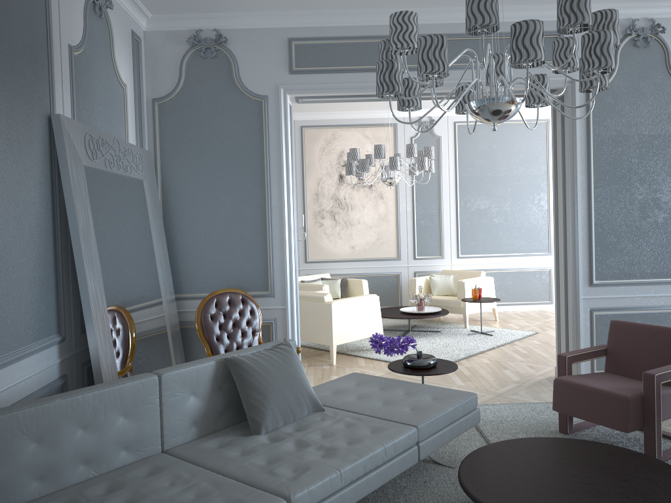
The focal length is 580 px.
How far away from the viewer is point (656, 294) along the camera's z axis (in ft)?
13.9

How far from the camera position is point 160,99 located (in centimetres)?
412

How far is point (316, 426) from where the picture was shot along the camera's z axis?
253 cm

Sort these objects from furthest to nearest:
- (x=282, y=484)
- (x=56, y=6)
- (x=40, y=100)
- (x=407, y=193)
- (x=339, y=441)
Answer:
(x=407, y=193) > (x=56, y=6) > (x=40, y=100) > (x=339, y=441) > (x=282, y=484)

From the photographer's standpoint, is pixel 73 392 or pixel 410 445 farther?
pixel 410 445

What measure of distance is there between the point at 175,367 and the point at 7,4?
1.61 meters

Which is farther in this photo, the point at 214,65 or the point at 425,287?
the point at 425,287

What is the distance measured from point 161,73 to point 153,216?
3.48 feet

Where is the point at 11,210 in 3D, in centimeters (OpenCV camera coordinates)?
(-129, -12, 231)

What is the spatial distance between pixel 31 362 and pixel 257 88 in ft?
8.04

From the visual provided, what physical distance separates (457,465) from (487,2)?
7.10 feet

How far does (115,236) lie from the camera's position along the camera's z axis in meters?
3.15

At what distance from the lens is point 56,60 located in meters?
2.74

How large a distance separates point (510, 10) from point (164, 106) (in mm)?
2548

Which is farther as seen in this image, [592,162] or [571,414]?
[592,162]

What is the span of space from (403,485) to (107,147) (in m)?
2.34

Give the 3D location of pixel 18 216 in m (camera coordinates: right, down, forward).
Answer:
(-1.29, -0.10, 2.36)

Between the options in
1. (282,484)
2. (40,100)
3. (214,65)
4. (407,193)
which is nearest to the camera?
(282,484)

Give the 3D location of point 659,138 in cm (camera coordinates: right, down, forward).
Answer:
(234, -74, 420)

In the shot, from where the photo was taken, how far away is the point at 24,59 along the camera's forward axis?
245 cm

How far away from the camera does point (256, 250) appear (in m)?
4.18

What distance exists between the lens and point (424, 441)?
2.53 meters

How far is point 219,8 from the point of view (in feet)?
13.0
